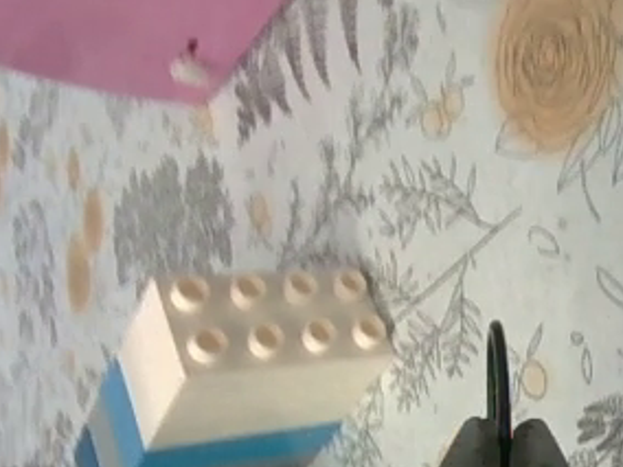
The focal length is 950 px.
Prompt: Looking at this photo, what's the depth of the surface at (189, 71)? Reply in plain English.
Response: I'd estimate 35.9 centimeters.

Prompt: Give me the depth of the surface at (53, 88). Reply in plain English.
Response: It's about 55.4 centimeters away.

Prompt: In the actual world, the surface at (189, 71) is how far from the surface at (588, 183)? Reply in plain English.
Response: Around 18.9 centimeters, point to point.

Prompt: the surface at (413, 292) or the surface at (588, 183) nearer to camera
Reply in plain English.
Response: I'd say the surface at (588, 183).

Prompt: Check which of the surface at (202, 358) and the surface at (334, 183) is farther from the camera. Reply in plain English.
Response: That would be the surface at (334, 183).

